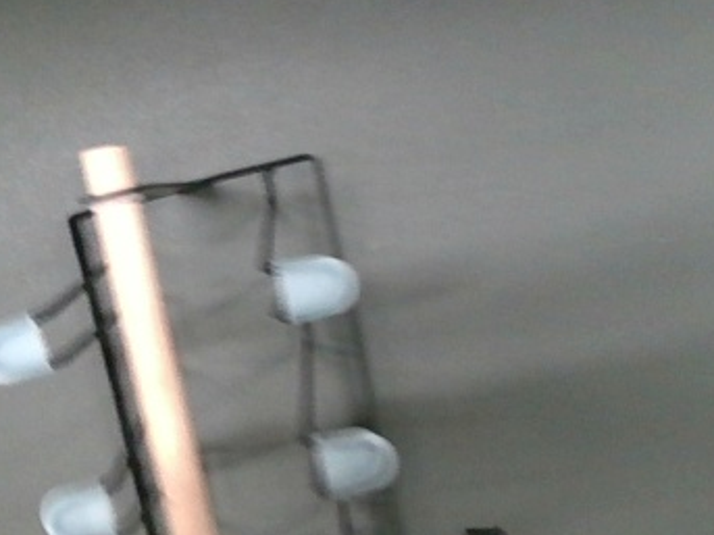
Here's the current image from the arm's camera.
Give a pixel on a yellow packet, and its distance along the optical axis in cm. yellow packet not visible
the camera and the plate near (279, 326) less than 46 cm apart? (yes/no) can't see any plate
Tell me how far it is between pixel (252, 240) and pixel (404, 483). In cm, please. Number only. 16
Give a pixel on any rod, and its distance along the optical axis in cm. (161, 398), 26 cm
